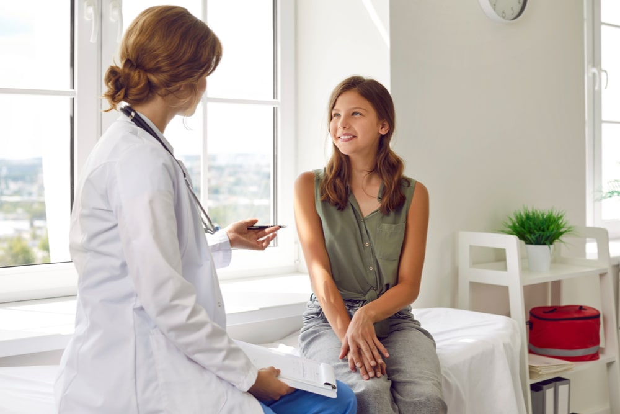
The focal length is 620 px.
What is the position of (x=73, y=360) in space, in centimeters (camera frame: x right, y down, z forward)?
(-39, 25, 103)

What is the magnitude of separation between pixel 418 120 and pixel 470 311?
70 cm

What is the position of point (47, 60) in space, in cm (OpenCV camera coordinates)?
(-84, -47, 200)

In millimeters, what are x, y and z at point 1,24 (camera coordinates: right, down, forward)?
(-959, -566, 1940)

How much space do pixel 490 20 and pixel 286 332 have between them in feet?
4.81

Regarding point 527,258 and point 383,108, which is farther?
point 527,258

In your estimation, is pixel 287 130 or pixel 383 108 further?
pixel 287 130

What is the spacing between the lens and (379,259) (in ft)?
5.58

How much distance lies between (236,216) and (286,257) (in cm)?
27

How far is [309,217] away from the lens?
175 centimetres

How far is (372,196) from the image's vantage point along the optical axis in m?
1.79

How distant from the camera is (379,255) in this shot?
1.70 metres

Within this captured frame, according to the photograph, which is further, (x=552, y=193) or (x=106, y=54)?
(x=552, y=193)

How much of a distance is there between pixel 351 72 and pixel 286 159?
0.44 metres

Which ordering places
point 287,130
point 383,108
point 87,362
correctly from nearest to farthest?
point 87,362, point 383,108, point 287,130

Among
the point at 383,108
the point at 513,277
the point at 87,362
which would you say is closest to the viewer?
the point at 87,362

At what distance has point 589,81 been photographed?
126 inches

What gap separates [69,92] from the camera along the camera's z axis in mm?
2014

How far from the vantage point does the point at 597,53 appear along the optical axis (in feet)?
10.4

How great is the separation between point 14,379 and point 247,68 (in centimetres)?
143

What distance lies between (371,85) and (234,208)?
2.80 ft

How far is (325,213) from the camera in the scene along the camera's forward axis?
1.75 m

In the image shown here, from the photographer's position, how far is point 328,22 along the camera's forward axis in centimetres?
240
